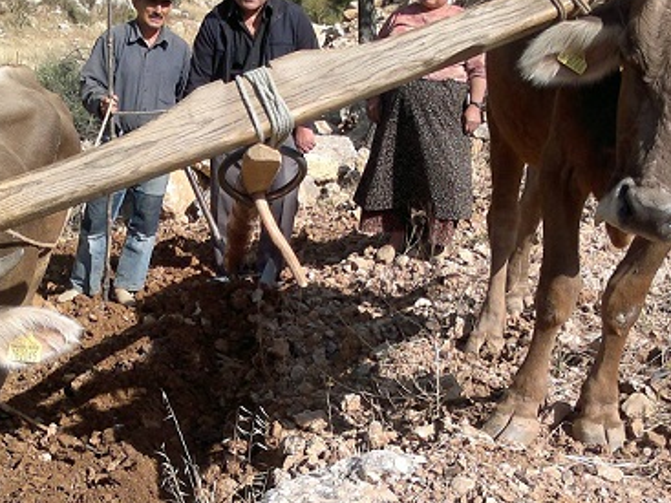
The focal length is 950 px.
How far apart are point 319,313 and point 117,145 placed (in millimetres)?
3386

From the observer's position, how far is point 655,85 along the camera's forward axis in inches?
139

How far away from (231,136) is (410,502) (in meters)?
1.55

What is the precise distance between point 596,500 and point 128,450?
237 cm

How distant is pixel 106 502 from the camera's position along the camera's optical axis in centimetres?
448

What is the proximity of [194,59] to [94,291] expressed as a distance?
1787 mm

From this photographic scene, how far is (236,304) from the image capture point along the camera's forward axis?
6.35 metres

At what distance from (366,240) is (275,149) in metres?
4.26

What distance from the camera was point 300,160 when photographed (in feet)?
12.7

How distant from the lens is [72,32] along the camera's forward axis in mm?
26606

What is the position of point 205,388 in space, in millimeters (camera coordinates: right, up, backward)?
(-770, -812, -5625)

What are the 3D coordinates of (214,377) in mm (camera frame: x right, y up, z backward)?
(-725, -757, -5703)

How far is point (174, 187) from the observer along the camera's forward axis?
26.9 feet

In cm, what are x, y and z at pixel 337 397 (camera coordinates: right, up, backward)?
(0, -74, -490)

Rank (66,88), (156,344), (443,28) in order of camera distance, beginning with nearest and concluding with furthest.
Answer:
1. (443,28)
2. (156,344)
3. (66,88)

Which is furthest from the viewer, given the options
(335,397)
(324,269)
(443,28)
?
(324,269)

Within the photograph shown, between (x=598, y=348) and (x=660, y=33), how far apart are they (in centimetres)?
165

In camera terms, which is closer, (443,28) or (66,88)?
(443,28)

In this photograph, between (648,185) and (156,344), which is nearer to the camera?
(648,185)

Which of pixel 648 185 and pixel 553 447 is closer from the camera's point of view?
pixel 648 185

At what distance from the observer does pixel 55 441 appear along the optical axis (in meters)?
5.10

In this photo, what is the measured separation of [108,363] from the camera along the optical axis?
5.76 m

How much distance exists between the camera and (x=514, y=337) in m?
5.60
